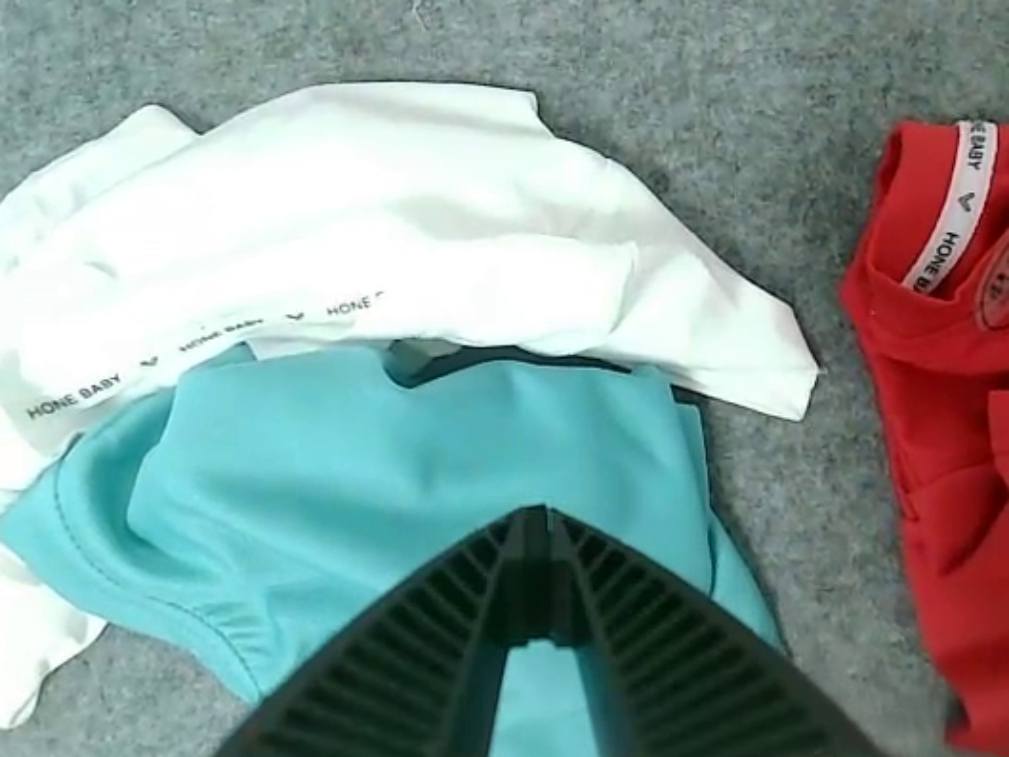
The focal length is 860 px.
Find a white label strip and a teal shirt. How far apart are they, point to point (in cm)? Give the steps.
White label strip: at (964, 208), depth: about 24.1 cm
Teal shirt: at (254, 500), depth: about 21.0 cm
Offset across the image: about 20.1 cm
Depth offset = 24.1 - 21.0 = 3.1 cm
Distance = sqrt(offset across the image^2 + depth offset^2) = sqrt(20.1^2 + 3.1^2) = 20.3 cm
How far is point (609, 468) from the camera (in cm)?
23.5
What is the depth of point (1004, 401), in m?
0.246
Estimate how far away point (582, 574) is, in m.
0.115
